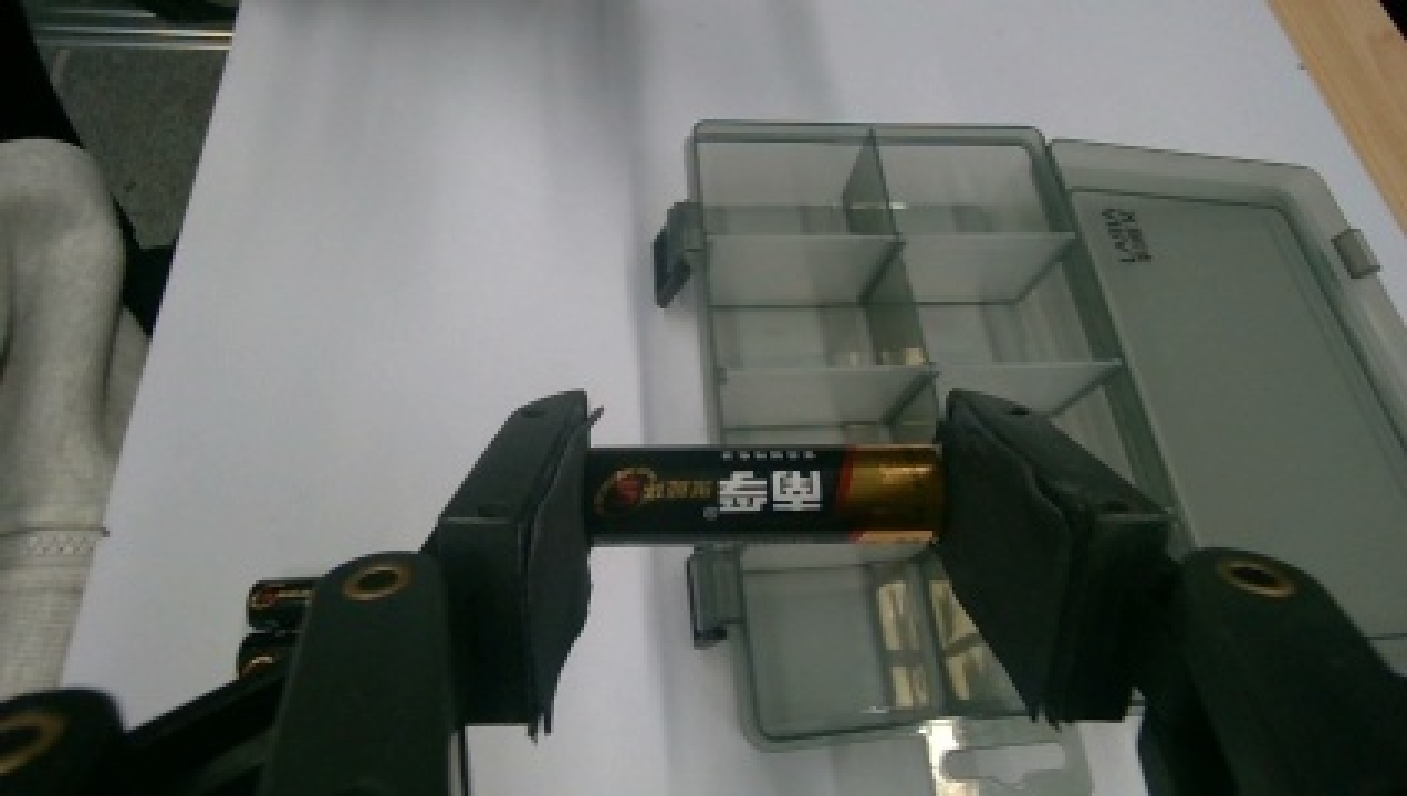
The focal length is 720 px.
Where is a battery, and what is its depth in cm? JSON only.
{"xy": [778, 492], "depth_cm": 8.5}
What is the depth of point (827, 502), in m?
0.09
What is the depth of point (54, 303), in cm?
27.1
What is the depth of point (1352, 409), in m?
0.27
